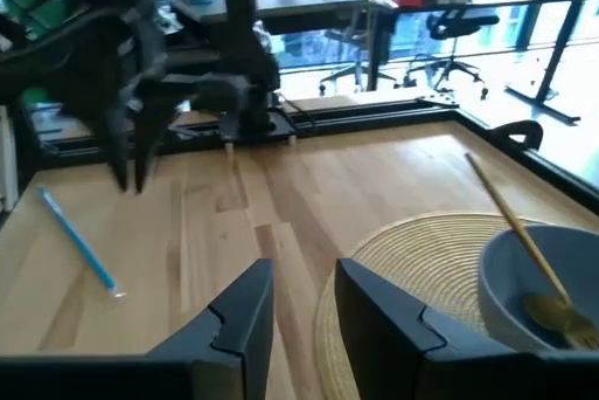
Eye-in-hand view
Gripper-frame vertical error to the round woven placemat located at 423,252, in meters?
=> Down by 0.134 m
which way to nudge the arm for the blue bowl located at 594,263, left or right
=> Right
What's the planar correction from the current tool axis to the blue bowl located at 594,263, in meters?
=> Right by 0.265 m, down by 0.101 m
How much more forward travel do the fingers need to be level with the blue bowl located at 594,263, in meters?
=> Approx. 0.190 m
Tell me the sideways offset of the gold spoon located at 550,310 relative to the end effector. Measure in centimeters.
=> Right by 22.4 cm
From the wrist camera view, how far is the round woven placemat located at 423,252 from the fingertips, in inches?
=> Approx. 13.6 in
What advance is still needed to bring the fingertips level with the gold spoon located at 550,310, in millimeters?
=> Approx. 172 mm
